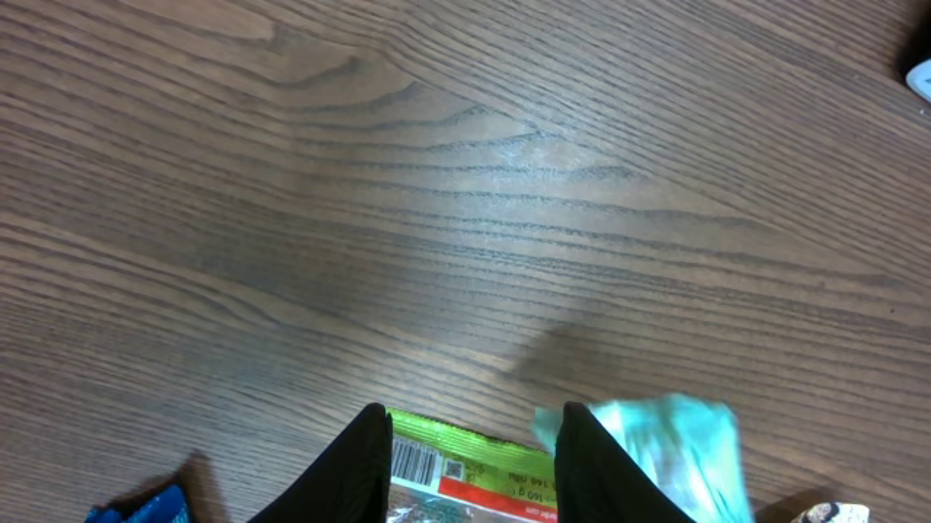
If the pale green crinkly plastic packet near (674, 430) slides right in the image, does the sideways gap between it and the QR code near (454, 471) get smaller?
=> no
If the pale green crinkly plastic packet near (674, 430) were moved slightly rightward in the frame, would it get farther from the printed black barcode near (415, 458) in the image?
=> yes
